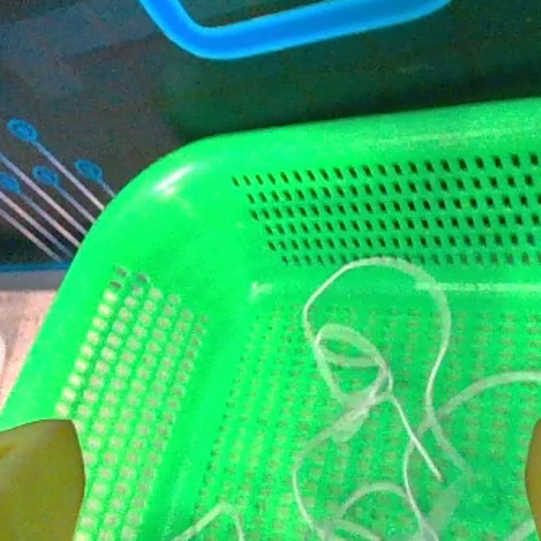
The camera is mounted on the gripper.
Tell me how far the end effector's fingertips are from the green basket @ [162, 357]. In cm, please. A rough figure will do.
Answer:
26
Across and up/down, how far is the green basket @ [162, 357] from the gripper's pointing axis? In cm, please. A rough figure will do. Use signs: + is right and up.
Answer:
-7, -14
